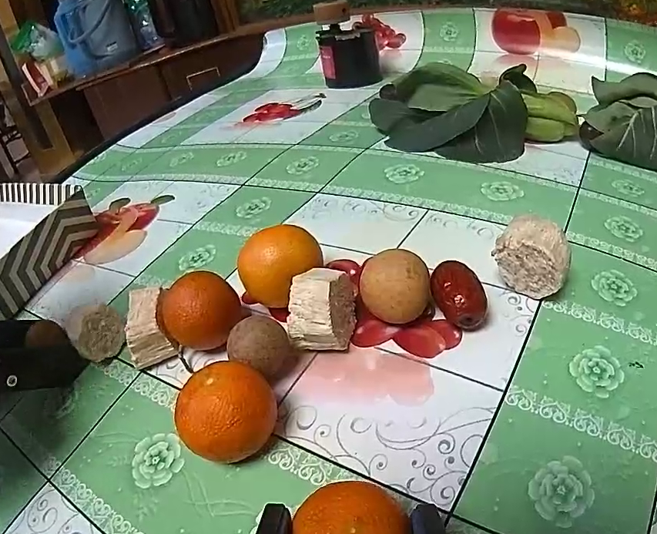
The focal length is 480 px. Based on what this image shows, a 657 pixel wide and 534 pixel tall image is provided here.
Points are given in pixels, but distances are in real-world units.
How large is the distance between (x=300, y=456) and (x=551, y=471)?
0.08 meters

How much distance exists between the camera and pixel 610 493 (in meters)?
0.11

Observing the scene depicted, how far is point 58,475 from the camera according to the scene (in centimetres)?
14.8

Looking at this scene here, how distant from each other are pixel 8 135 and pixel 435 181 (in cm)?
467.1

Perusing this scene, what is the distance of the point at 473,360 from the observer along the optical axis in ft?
0.51

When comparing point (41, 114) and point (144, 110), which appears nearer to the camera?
point (144, 110)

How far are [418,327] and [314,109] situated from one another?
0.964 feet

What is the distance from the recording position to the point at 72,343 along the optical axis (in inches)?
7.66

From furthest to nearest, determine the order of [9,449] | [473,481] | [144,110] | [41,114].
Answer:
[41,114], [144,110], [9,449], [473,481]

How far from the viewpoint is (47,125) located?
1.87m

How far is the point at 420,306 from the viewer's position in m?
0.16

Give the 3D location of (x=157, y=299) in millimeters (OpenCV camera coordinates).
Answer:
(-69, 11, 184)

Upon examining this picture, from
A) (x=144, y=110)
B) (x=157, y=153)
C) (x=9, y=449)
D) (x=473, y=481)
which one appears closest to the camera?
(x=473, y=481)

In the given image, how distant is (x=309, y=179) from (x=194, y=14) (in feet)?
4.30

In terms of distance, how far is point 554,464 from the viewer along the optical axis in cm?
12.0

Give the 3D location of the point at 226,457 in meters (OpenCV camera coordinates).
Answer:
(-0.031, 0.056, 0.131)

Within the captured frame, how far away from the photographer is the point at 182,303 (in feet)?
0.56

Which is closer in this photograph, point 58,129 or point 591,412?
point 591,412

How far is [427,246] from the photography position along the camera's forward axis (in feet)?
0.70

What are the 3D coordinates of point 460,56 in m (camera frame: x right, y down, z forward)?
(0.133, -0.232, 0.461)

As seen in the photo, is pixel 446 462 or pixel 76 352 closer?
pixel 446 462

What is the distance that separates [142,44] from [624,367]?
68.43 inches

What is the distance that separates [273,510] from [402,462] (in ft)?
0.15
